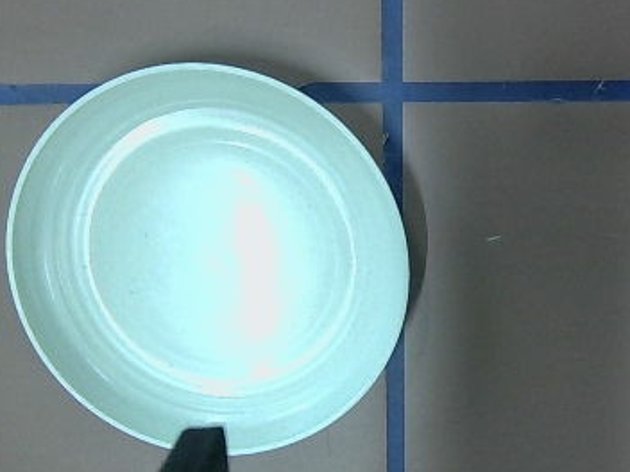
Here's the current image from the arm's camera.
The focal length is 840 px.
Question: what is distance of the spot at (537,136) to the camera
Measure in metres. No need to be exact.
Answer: 0.40 m

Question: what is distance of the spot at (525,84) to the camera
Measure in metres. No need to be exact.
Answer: 0.39 m

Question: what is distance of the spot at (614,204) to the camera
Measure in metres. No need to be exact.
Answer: 0.40 m

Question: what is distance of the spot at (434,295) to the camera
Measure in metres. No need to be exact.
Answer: 0.42 m

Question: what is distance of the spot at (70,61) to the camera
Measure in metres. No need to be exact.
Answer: 0.43 m

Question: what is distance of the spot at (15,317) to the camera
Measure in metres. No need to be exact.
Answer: 0.46 m

